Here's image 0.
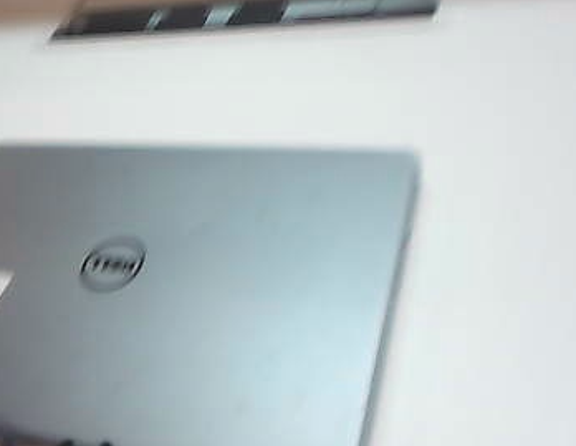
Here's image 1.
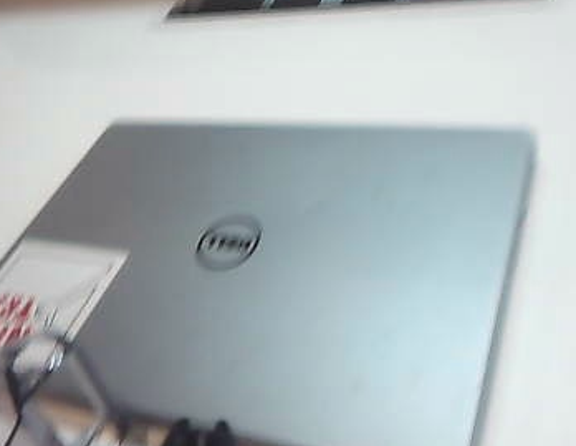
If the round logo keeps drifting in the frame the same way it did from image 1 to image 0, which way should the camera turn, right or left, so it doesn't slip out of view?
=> left
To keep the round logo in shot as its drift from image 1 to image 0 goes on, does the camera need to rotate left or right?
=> left
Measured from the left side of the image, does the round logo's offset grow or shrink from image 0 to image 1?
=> grow
